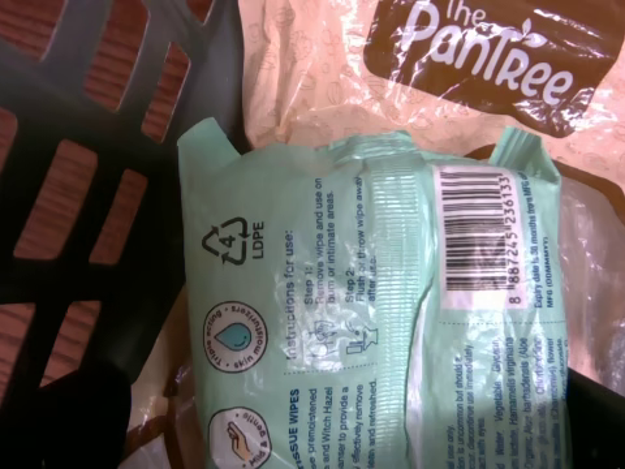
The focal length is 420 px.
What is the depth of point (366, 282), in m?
0.07
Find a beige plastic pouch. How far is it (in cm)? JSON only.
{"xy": [341, 65], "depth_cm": 12.2}
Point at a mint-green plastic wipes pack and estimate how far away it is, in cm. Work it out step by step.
Location: (366, 300)
Endpoints: (190, 293), (563, 293)
Size in the image = 563 − 190 = 373 px
Actual size ≈ 6.8 cm
Distance from the camera = focal length × actual size ÷ size in the image = 420 × 6.8 ÷ 373 = 7.7 cm
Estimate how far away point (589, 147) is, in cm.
12.6
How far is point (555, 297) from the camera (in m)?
0.08
